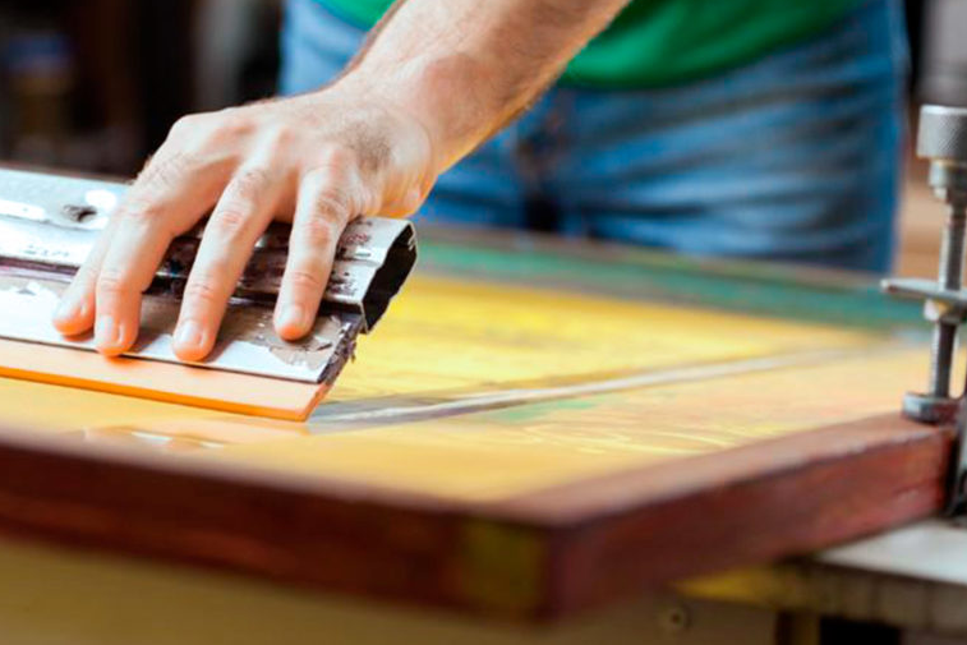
The distance from the camera to the blue jeans is 1.9 m.
